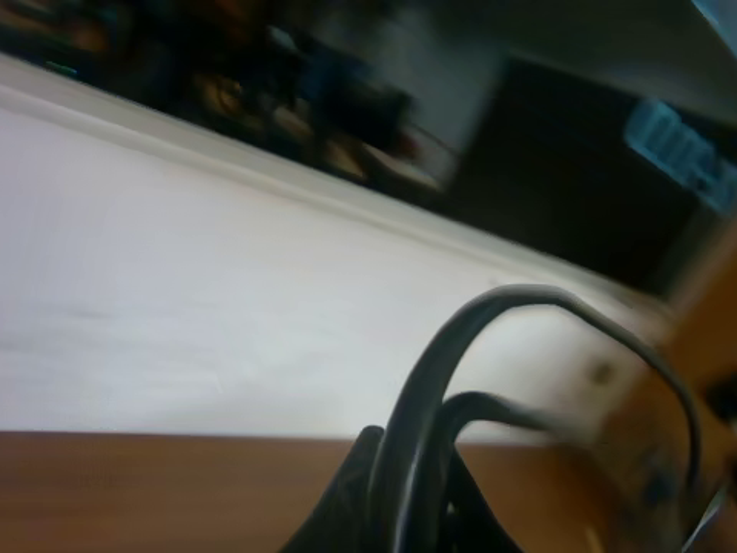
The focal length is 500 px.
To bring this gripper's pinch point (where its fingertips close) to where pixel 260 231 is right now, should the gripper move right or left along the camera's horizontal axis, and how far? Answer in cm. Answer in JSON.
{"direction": "left", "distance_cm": 12.8}

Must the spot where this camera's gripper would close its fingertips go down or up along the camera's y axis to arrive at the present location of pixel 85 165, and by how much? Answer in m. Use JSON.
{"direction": "up", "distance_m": 0.135}

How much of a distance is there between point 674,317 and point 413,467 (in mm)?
1219

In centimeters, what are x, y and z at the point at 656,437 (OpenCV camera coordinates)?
(64.2, 35.9, 105.2)

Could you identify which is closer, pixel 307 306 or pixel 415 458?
pixel 415 458

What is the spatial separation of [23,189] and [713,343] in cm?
118.5

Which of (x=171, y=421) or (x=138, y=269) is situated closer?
(x=138, y=269)

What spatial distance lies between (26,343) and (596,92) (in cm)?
78.9

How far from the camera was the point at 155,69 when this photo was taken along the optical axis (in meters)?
0.505

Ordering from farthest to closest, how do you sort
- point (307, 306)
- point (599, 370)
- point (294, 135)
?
1. point (599, 370)
2. point (307, 306)
3. point (294, 135)

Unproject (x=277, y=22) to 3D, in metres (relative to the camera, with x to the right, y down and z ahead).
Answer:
(-0.093, -0.261, 0.520)

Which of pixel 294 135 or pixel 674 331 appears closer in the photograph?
pixel 294 135

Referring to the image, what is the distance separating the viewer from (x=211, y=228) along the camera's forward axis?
1.808ft

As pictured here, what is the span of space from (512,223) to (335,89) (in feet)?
1.195

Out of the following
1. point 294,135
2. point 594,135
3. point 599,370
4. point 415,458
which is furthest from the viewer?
point 599,370

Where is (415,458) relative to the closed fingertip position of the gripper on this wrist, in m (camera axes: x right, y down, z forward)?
(0.000, -0.005, -0.017)

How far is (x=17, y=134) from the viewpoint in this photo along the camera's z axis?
0.445 meters

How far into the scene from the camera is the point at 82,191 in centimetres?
48.6

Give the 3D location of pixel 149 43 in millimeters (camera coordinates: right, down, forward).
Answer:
(-207, -222, 492)

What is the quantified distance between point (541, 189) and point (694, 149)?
0.345m

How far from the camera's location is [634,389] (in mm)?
1116

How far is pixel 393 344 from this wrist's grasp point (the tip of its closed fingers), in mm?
663

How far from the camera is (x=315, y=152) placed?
0.608m

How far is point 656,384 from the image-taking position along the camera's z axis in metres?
1.078

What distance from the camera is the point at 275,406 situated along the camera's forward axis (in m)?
0.728

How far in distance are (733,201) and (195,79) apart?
1.064m

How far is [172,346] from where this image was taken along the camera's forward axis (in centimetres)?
61.1
